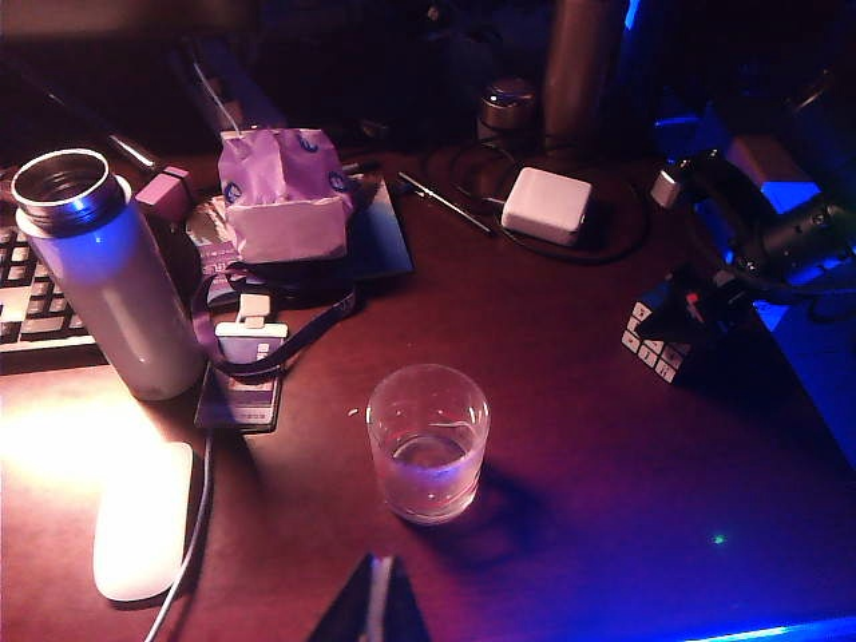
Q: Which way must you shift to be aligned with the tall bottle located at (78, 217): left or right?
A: Left
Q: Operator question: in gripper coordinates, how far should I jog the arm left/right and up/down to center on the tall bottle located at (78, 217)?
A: Left 20.4cm / down 3.9cm
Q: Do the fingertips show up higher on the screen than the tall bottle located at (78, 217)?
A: No
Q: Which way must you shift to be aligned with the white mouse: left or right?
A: Left
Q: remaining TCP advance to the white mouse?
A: 23.1cm
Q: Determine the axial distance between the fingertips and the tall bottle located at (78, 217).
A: 27.4cm
